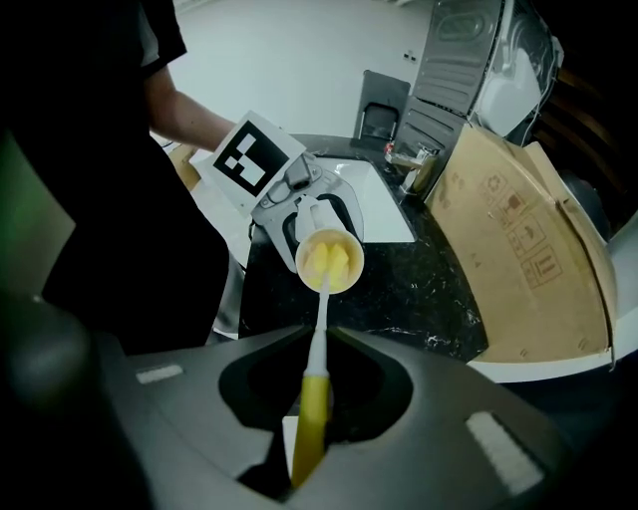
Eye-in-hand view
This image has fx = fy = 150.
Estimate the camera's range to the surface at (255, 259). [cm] 26.6 cm
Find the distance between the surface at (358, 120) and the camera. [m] 1.595 m
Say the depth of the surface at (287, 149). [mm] 121 mm
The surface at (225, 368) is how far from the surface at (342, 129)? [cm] 250.4 cm
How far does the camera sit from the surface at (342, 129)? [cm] 176.7 cm
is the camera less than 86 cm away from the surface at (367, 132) no
